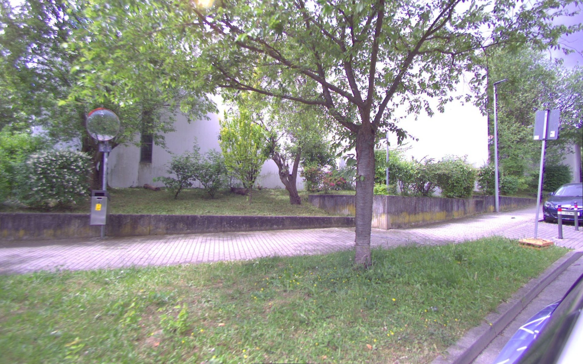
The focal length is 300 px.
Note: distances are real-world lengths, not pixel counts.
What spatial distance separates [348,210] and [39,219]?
8.80 metres

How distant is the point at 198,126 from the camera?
50.4 ft

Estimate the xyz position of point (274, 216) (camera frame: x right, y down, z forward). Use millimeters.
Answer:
(-391, 1093, 9006)

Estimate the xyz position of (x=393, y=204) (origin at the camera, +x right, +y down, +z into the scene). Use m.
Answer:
(3.24, 0.77, 9.23)

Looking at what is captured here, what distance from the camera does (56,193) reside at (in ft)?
26.6

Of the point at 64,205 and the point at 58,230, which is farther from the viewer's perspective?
the point at 64,205

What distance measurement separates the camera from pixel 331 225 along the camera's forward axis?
9390 mm

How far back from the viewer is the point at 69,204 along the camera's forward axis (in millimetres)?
8723

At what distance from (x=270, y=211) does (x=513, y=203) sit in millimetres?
14017

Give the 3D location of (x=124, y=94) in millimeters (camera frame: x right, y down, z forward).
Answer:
(-2425, -1213, 4497)

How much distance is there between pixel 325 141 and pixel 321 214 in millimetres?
2571

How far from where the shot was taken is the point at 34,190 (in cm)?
793

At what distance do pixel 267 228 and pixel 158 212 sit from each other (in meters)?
3.15

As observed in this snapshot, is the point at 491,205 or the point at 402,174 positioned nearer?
the point at 402,174

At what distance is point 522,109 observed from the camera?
22752 millimetres

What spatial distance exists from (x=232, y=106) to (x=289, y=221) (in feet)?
15.0

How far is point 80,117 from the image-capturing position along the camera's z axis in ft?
29.9

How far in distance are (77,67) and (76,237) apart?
275 inches

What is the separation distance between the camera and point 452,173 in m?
11.0

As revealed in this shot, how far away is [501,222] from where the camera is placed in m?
10.3

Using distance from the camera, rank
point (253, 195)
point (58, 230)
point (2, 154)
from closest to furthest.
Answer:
1. point (58, 230)
2. point (2, 154)
3. point (253, 195)

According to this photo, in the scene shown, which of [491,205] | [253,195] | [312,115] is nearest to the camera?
[312,115]

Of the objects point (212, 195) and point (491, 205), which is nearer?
point (212, 195)
